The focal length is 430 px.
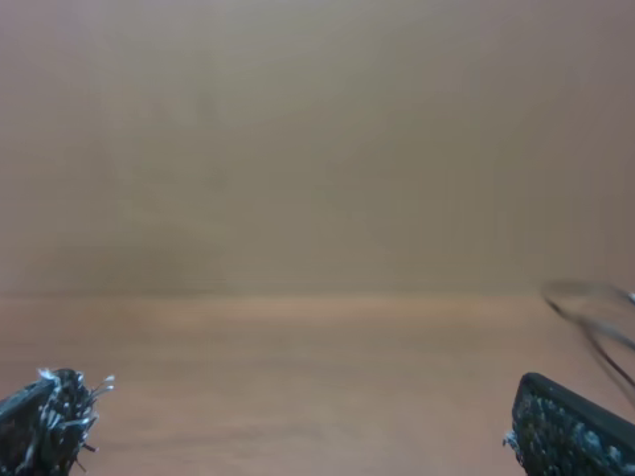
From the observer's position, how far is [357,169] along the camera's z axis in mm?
591

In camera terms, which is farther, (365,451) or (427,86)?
(427,86)

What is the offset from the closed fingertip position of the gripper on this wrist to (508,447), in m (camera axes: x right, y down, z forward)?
(0.176, 0.156, 0.297)

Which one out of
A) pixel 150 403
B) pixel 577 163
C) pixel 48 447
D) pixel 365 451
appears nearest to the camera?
pixel 48 447

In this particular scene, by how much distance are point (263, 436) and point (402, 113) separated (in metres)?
0.416

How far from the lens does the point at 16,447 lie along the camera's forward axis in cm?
6.8

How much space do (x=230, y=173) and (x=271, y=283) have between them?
0.590 ft

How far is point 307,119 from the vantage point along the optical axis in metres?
0.567

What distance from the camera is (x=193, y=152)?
0.590 meters

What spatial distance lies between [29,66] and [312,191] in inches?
16.20

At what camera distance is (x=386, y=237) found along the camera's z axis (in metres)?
0.626

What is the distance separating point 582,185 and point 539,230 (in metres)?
0.081

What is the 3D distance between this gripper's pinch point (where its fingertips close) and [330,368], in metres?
0.424

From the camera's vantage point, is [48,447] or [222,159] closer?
[48,447]

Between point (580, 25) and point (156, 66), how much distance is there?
52.4 centimetres

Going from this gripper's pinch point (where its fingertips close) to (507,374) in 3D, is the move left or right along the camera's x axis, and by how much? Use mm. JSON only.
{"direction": "right", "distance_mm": 212}

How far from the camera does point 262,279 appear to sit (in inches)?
26.02

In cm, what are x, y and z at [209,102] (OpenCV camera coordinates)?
(-14.3, -18.0, 56.4)

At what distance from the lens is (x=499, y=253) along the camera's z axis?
0.629 m

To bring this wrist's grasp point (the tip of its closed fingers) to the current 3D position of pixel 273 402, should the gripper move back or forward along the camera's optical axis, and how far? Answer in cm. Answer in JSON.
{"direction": "forward", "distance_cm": 36.1}

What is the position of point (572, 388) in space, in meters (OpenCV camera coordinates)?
(0.268, 0.158, 0.456)

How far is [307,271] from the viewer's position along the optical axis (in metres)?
0.653

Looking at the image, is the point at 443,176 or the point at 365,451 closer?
the point at 365,451

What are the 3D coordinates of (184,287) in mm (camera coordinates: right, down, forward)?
(-210, 78, 672)

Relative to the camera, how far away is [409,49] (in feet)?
1.737

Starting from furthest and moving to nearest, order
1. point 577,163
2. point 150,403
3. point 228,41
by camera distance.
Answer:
point 577,163 > point 228,41 > point 150,403

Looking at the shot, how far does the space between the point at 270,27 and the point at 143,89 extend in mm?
187
